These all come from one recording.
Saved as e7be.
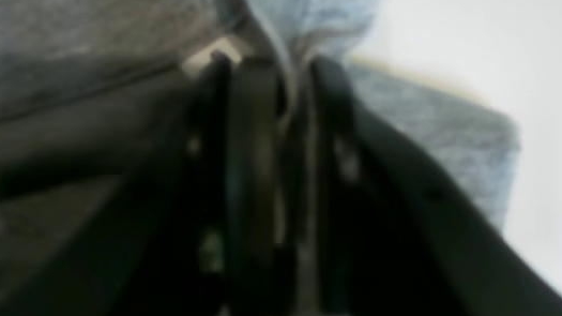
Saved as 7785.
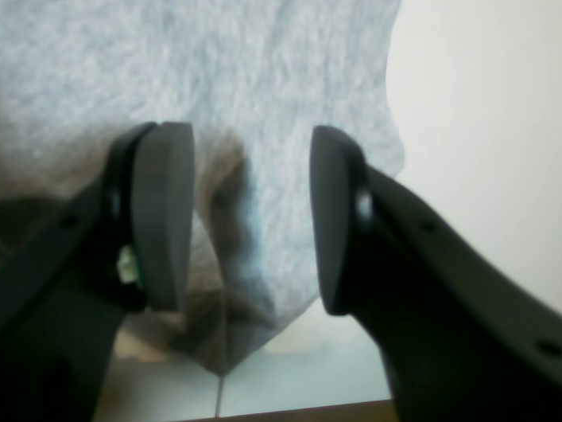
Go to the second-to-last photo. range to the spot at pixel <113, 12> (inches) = 4.9
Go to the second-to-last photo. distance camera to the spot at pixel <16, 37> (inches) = 5.0
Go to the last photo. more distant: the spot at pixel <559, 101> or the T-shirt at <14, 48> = spot at pixel <559, 101>
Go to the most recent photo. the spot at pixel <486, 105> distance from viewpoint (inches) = 6.7
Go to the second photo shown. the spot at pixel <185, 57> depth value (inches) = 4.7
